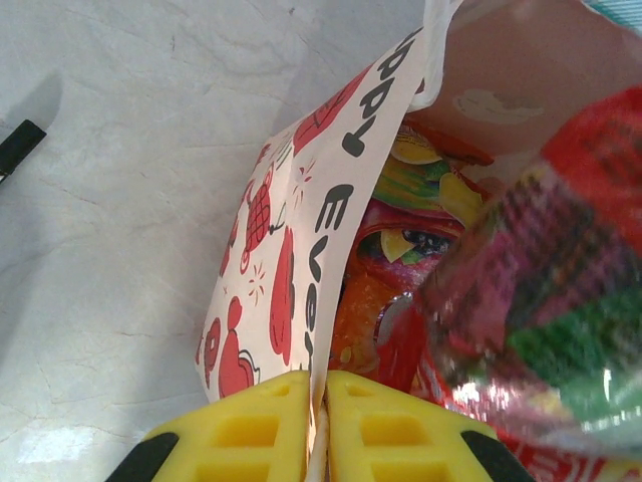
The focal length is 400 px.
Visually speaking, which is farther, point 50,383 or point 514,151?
point 50,383

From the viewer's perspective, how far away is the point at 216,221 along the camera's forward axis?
0.327 m

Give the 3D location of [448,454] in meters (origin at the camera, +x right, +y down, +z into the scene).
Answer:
(0.020, 0.031, 0.057)

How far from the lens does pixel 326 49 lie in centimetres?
36.8

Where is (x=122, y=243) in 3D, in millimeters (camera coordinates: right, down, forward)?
(-147, 1, 299)

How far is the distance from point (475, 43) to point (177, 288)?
26.6 cm

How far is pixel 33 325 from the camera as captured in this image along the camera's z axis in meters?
0.276

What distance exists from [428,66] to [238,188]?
26.4cm

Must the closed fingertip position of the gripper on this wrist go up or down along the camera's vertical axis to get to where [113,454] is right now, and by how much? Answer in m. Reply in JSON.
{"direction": "down", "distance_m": 0.125}

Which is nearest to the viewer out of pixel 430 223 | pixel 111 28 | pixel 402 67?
pixel 402 67

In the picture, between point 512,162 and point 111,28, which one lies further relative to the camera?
point 111,28

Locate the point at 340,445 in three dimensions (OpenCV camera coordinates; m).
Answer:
(0.004, 0.031, 0.060)

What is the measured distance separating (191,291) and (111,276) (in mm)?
60

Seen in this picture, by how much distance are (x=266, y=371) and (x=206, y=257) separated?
7.95 inches

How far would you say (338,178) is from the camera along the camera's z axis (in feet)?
0.335

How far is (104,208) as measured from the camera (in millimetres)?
295

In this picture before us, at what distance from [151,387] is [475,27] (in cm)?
31.4

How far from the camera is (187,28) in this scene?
31.9 cm

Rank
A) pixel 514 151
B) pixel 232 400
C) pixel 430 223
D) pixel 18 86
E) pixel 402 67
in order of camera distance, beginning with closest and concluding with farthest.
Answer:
pixel 232 400, pixel 402 67, pixel 430 223, pixel 514 151, pixel 18 86

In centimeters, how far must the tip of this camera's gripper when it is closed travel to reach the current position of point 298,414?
2.5

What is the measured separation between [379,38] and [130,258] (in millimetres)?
312

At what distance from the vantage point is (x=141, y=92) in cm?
30.5

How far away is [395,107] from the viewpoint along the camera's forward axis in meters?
0.092

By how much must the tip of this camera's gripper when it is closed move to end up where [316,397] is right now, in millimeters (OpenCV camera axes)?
(-1, -3, -11)

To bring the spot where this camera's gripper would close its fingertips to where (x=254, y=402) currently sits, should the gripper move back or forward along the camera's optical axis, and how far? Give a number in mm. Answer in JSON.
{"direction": "back", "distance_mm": 19}

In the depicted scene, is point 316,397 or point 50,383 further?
point 50,383

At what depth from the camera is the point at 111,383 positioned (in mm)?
295
